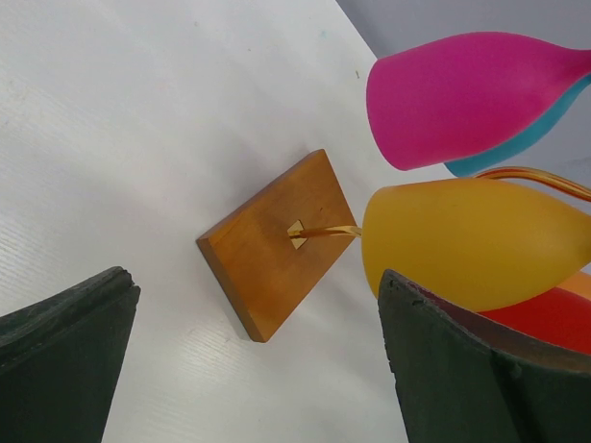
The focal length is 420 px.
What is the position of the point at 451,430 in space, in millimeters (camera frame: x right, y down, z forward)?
(33, 44, 89)

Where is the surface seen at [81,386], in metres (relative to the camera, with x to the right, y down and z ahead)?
(-0.056, 0.043, 0.104)

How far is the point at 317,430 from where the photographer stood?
466 mm

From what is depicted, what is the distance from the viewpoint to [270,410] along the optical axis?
418 millimetres

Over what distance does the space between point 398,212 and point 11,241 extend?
9.93 inches

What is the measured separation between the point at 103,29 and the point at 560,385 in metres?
0.387

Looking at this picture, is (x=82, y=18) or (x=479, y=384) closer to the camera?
(x=479, y=384)

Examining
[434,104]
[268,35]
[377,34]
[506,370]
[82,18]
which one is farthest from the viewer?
[377,34]

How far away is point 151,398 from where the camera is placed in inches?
12.87

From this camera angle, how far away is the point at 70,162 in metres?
0.303

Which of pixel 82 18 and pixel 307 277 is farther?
pixel 307 277

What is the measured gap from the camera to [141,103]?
0.355m

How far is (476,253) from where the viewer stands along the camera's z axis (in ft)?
0.702

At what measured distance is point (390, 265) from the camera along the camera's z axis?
0.238 meters

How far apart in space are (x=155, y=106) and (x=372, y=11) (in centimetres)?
43.1

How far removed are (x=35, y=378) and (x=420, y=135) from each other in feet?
0.811

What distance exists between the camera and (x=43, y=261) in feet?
0.922

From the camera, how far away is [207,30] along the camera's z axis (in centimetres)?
42.2

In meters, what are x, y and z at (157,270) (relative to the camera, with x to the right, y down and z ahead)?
(-0.117, 0.041, 0.345)

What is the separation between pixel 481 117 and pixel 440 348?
0.194 meters

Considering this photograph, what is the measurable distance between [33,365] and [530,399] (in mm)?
92

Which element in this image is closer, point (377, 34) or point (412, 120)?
point (412, 120)

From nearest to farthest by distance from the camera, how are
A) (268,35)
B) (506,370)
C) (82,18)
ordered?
(506,370), (82,18), (268,35)
